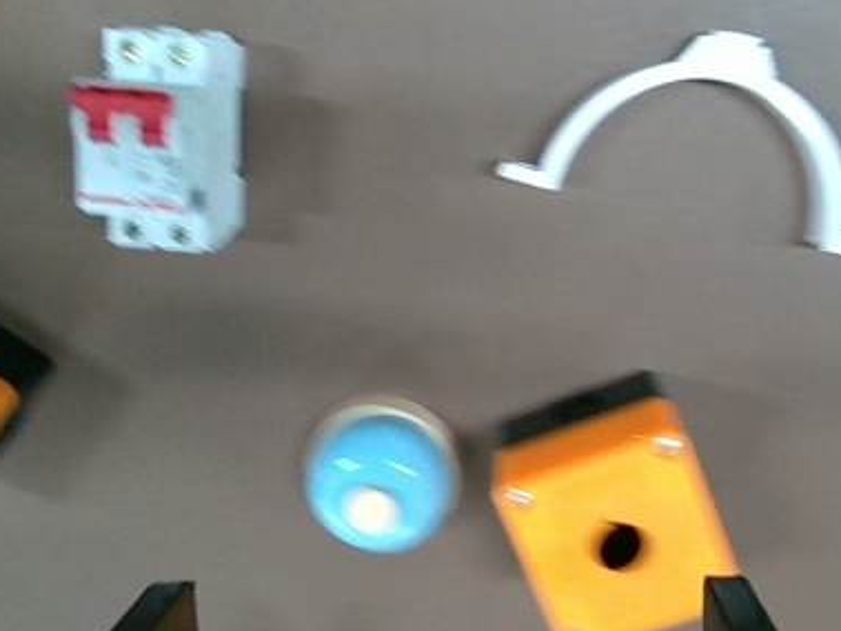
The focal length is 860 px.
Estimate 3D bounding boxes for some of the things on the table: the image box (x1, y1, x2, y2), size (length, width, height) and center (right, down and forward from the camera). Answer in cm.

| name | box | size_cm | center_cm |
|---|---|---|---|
| white circuit breaker | [69, 27, 246, 253] | [7.7, 4.2, 6.8] | [-9.1, -6.5, 32.3] |
| blue round button | [306, 398, 457, 553] | [6.0, 5.2, 4.0] | [-1.5, 6.4, 37.0] |

